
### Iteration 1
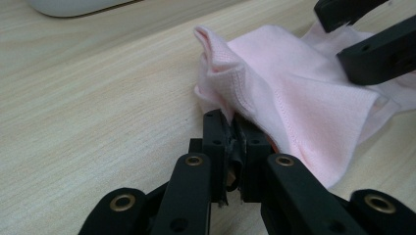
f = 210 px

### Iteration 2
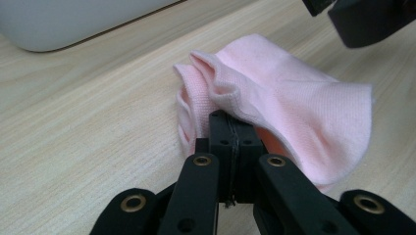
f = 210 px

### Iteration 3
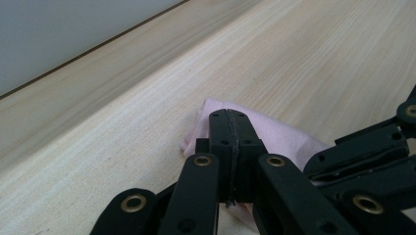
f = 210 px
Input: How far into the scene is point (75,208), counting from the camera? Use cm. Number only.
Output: 10.3
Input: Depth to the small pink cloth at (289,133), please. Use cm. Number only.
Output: 10.3
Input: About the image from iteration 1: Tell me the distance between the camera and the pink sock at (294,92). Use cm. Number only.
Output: 11.0
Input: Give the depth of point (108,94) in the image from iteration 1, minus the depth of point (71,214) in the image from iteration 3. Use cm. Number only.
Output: 2.4
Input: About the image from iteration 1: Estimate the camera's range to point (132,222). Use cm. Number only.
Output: 5.0
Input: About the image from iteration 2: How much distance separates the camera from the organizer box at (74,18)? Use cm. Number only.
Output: 14.7
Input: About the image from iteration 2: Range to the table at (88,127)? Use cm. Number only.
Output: 12.4
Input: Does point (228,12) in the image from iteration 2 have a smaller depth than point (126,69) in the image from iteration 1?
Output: nope
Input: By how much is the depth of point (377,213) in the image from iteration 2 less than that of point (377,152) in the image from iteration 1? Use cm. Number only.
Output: 7.1
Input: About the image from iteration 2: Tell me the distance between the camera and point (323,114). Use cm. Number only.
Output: 10.1
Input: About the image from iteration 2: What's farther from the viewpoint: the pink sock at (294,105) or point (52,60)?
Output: point (52,60)
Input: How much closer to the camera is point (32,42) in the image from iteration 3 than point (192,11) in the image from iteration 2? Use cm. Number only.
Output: 8.4
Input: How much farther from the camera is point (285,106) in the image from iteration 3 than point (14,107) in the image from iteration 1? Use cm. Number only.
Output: 3.5
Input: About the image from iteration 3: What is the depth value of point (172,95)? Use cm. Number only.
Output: 14.1
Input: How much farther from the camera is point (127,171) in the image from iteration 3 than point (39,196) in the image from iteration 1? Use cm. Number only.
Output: 2.1
